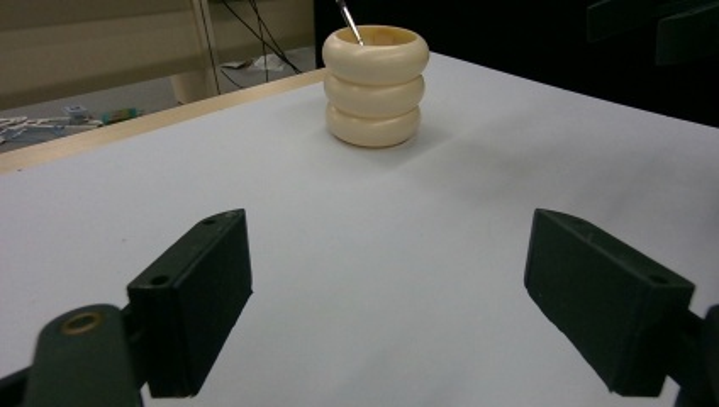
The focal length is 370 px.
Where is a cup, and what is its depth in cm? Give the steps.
Pixel: (373, 78)
Opposite edges: (324, 86), (424, 86)
Apparent size = 424 - 324 = 100 px
True size ~ 9.7 cm
Depth = focal length * true size / apparent size = 370 * 9.7 / 100 = 35.9 cm
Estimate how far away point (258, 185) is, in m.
0.32
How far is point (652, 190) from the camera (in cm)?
33.1
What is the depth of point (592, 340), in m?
0.08
